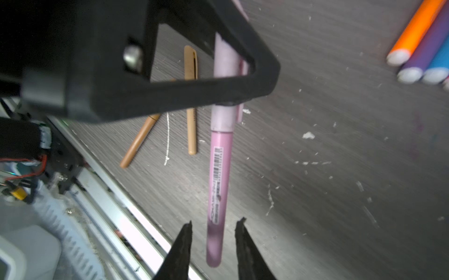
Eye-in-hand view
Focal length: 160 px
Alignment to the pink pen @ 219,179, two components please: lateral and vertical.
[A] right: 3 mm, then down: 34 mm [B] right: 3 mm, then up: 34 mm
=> [B] right: 3 mm, then up: 34 mm
